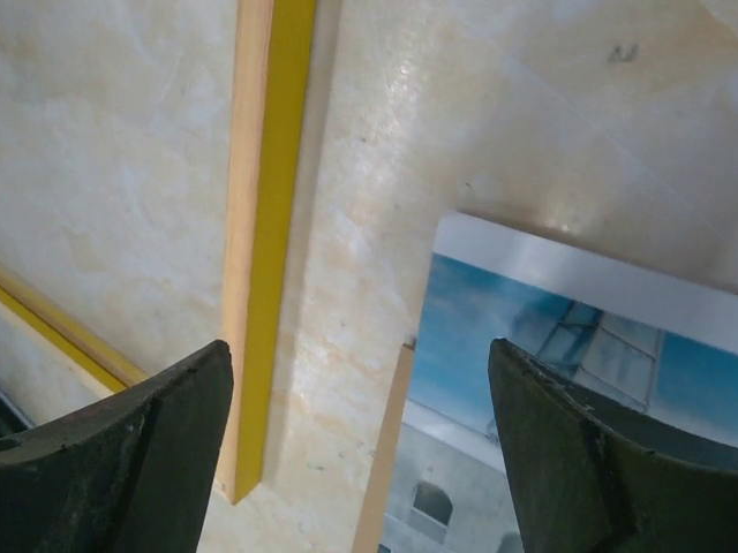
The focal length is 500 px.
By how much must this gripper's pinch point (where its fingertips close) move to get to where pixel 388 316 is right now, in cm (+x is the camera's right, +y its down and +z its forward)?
(1.0, -0.7, 3.7)

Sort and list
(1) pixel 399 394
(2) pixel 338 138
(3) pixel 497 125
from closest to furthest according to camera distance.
(3) pixel 497 125
(2) pixel 338 138
(1) pixel 399 394

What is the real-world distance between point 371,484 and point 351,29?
0.182 meters

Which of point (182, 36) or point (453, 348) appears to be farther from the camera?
point (182, 36)

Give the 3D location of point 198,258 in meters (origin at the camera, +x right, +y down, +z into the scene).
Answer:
(-0.080, -0.008, 0.237)

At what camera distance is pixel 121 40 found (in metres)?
0.216

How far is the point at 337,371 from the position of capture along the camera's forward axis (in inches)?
8.28

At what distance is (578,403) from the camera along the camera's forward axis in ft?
0.308

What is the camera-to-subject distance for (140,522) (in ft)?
0.282

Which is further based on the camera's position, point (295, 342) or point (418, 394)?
point (295, 342)

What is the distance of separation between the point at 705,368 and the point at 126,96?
24.6 cm

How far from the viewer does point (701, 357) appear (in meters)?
0.131

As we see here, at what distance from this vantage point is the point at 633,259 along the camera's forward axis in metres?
0.133

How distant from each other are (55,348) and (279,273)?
0.224 m

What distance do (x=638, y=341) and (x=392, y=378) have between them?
0.294 ft

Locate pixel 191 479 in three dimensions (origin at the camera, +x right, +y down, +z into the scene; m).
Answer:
(-0.040, 0.045, 0.111)

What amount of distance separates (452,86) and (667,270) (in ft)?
0.254

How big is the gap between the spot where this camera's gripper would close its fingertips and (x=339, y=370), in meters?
0.064

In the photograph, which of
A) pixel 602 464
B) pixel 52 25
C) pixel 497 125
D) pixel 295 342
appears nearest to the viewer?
pixel 602 464

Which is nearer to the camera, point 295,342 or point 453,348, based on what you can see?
point 453,348

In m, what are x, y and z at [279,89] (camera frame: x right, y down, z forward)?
(-0.030, -0.063, 0.167)

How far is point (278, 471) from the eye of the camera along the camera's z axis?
0.857ft

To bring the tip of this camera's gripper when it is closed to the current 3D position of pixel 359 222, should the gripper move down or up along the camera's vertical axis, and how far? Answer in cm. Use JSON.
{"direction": "up", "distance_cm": 4.1}

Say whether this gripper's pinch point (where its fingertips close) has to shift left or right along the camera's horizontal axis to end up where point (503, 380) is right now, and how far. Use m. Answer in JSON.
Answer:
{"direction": "right", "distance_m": 0.038}

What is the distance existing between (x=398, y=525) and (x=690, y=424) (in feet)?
0.438

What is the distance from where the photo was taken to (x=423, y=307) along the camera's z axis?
173 millimetres

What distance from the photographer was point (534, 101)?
5.26 inches
